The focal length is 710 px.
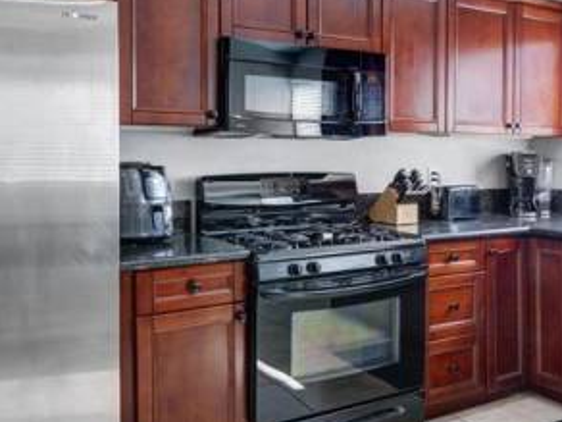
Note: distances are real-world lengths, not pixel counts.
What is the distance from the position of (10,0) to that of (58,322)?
999 mm

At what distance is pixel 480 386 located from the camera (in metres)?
3.52

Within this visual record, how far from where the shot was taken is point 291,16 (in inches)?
131

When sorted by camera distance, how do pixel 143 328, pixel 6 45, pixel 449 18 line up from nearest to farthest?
1. pixel 6 45
2. pixel 143 328
3. pixel 449 18

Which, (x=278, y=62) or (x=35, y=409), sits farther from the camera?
(x=278, y=62)

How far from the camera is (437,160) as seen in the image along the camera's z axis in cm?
414

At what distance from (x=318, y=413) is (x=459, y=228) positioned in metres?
1.14

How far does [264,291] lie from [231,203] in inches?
28.9

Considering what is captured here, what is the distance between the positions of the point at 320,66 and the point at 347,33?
0.86 feet

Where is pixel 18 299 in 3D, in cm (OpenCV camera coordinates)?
(-77, 26, 242)

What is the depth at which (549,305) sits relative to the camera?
137 inches

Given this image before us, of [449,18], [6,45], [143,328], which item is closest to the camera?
[6,45]

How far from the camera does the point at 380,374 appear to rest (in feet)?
10.4

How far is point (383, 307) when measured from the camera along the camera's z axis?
125 inches

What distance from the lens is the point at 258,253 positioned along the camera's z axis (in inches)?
114

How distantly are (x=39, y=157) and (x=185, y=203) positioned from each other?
1147 millimetres

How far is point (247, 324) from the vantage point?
293 cm

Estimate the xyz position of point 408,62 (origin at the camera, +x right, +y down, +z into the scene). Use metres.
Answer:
(0.67, -0.77, 3.62)

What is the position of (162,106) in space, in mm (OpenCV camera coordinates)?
(-464, -438, 3103)

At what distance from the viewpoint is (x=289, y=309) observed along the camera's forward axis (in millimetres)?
2936

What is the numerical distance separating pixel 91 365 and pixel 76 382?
0.22ft

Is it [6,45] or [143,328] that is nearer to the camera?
[6,45]

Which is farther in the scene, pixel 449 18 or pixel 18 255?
pixel 449 18
